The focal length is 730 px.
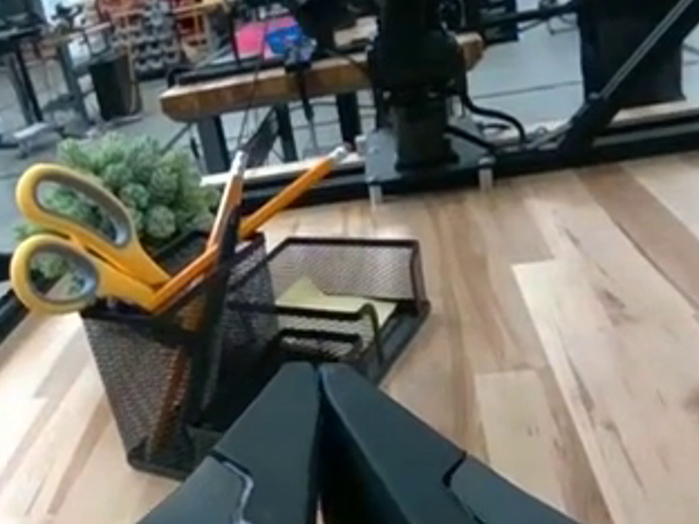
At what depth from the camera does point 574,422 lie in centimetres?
37.7

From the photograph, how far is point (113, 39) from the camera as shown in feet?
14.980

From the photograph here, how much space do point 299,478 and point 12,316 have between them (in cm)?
60.1

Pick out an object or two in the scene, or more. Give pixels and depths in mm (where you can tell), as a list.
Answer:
- black mesh organizer (175, 370)
- orange-handled scissors (75, 238): 345 mm

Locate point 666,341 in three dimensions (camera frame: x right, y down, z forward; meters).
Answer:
(0.177, 0.045, 0.432)

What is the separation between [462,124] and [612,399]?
424 millimetres

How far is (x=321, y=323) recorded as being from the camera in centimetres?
45.2

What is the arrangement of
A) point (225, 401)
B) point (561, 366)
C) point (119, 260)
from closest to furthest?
point (119, 260), point (225, 401), point (561, 366)

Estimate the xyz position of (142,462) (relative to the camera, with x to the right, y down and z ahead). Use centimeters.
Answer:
(-11.2, 10.8, 37.9)

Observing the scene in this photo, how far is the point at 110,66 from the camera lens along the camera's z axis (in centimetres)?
461.5

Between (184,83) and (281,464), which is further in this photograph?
(184,83)

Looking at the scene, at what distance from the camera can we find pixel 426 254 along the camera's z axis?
0.598 metres

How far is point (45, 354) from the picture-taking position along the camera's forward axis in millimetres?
532

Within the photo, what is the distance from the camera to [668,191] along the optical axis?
638mm

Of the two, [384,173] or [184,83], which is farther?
[184,83]

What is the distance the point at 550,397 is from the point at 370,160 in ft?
1.422

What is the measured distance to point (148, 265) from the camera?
366 millimetres

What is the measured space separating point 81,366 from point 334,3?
0.349 metres
